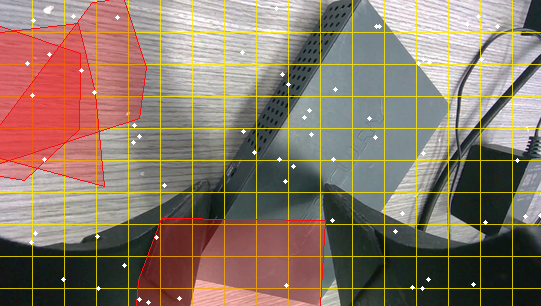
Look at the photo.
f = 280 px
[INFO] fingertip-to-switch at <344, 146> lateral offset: right by 42 mm
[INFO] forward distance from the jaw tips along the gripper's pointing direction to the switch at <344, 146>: 15 mm
